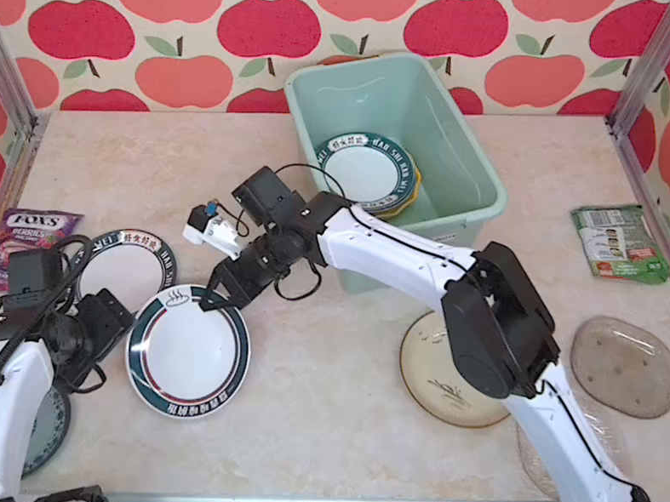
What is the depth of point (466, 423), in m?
0.84
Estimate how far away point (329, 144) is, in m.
1.15
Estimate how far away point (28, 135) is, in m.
1.25
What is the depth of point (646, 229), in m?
1.06
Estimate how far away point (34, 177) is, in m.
1.16
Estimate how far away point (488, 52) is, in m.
1.17
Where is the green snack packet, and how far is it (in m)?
(618, 242), 1.035 m
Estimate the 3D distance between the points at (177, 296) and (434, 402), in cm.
39.0
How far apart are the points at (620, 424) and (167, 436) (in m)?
0.62
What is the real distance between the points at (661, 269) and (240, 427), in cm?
71.7
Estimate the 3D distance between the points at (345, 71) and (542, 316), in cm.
55.8
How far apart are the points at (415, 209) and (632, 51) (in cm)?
50.0
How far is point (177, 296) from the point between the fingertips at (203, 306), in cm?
4.1
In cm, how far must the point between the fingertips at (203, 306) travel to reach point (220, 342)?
5.7
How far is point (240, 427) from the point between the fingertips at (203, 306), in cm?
17.2
